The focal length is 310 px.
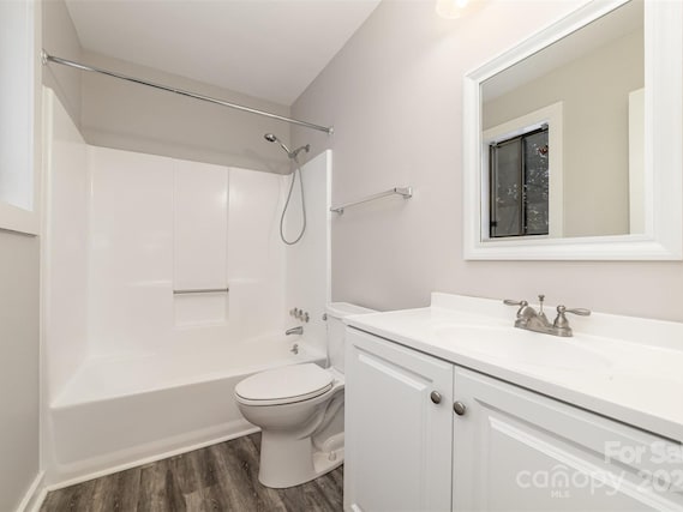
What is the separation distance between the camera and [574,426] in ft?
1.75

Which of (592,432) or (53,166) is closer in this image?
(592,432)

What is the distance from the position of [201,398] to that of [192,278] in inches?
40.1

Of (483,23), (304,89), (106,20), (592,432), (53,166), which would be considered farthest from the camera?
(304,89)

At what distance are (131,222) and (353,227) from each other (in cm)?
163

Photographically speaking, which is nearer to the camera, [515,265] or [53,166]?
[515,265]

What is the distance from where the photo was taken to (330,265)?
85.7 inches

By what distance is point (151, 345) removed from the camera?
7.53ft

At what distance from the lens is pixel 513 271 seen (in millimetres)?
1064

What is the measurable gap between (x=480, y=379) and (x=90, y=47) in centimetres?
302

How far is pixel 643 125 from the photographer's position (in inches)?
31.0

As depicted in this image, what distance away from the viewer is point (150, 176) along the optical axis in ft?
7.61

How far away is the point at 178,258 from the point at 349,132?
63.0 inches

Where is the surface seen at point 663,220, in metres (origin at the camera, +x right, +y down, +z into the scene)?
(0.78, -0.09, 0.74)

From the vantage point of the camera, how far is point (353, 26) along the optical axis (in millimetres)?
1881

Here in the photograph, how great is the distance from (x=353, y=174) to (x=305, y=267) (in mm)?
920

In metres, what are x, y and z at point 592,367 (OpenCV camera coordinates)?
(0.63, 0.28, 0.77)

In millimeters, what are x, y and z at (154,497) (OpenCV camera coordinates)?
(-822, 1059, 1370)

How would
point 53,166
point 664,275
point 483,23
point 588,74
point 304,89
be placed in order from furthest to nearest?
point 304,89 > point 53,166 > point 483,23 > point 588,74 > point 664,275

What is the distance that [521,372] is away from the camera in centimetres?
61

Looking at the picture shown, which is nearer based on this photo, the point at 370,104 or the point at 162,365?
the point at 370,104

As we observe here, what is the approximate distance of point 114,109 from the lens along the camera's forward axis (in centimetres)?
227

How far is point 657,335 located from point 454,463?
581mm
